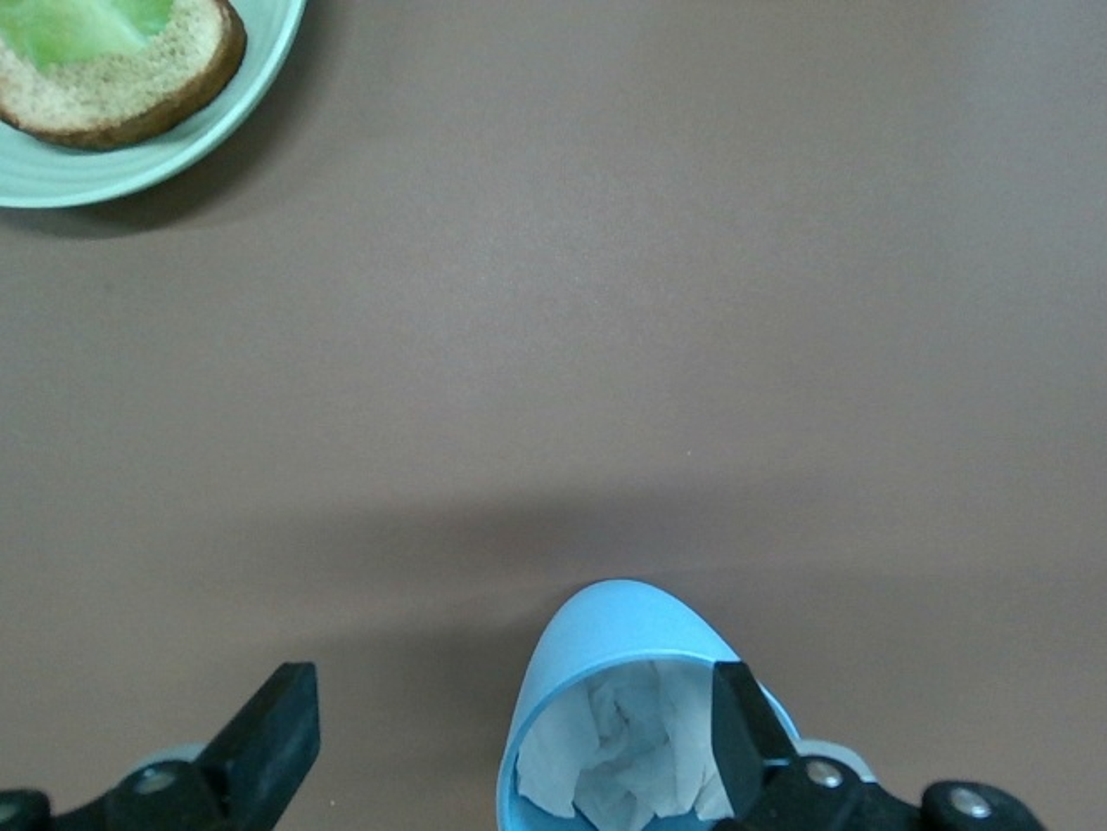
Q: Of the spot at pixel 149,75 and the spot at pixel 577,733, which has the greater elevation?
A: The spot at pixel 577,733.
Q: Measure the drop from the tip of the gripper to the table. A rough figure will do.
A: Around 10 cm.
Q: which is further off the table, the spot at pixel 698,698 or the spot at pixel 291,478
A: The spot at pixel 698,698.
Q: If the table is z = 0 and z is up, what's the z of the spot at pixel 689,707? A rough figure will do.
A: Around 7 cm.
